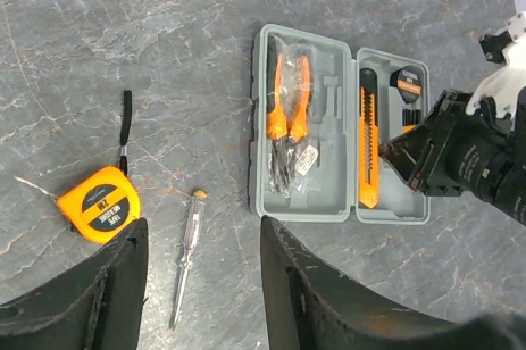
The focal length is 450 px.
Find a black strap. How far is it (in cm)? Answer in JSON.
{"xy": [127, 92], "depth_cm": 40.8}
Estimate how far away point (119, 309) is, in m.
0.098
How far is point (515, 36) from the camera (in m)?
0.360
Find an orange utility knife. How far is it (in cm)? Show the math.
Position in the image: (367, 75)
Endpoints: (368, 68), (368, 207)
Apparent span = 207 − 68 = 139 px
Actual span ≈ 16.0 cm
Depth = focal length × actual span ÷ apparent span = 450 × 16.0 ÷ 139 = 51.8 cm
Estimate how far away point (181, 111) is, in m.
0.434
